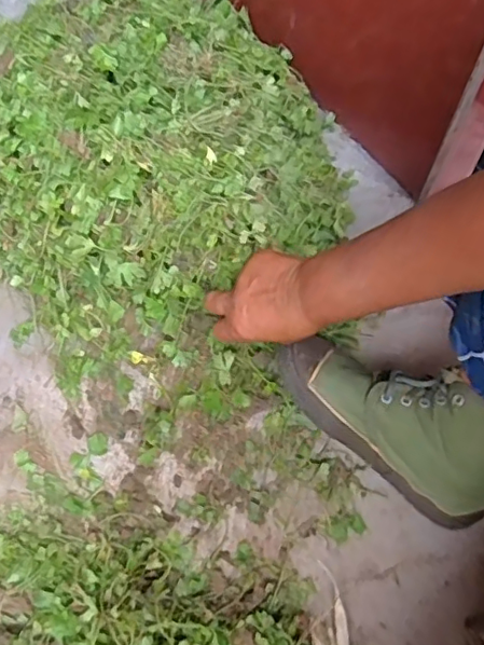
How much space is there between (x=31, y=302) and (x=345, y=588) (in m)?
0.425

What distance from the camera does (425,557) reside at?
0.579 meters

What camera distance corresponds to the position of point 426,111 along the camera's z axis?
0.734 meters

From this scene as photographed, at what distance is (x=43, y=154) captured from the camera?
607 mm

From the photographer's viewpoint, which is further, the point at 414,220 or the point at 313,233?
the point at 313,233

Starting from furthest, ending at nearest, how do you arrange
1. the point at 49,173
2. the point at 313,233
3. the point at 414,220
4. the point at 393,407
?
the point at 313,233
the point at 49,173
the point at 393,407
the point at 414,220

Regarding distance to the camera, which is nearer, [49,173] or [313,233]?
[49,173]

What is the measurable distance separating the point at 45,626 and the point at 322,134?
611mm

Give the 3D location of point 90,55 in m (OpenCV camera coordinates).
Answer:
(-0.163, -0.284, 0.646)

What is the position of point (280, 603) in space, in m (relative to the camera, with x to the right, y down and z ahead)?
(0.035, 0.257, 0.541)

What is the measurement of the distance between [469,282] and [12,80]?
52.2 cm

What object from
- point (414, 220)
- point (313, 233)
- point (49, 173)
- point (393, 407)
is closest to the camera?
point (414, 220)

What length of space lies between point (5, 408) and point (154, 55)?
1.359ft

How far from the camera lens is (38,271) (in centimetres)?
61.6

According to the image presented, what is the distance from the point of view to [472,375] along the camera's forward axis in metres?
0.512

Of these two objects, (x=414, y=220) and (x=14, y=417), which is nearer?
(x=414, y=220)

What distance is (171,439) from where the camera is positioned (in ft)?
1.926

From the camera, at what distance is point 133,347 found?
616 mm

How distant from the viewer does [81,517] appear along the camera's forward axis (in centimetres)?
55.5

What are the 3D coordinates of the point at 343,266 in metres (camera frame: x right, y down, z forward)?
(0.074, -0.040, 0.449)

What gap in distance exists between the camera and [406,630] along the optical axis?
0.551 m

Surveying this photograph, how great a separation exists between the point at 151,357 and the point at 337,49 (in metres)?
0.423

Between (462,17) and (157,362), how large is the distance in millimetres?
514
